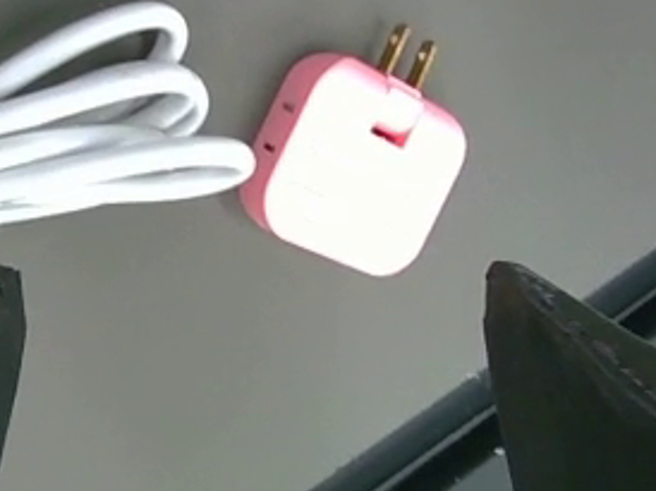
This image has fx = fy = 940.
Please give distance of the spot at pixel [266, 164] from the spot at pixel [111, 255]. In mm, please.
It's about 51mm.
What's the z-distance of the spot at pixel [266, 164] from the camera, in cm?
Its depth is about 26.6cm.
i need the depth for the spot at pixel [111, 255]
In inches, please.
Somewhere near 10.3in.
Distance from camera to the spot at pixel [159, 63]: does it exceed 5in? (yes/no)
yes
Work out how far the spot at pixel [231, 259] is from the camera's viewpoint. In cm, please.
It's about 28.5cm away.
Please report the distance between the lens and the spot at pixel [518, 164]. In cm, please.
I'd say 33.9cm.
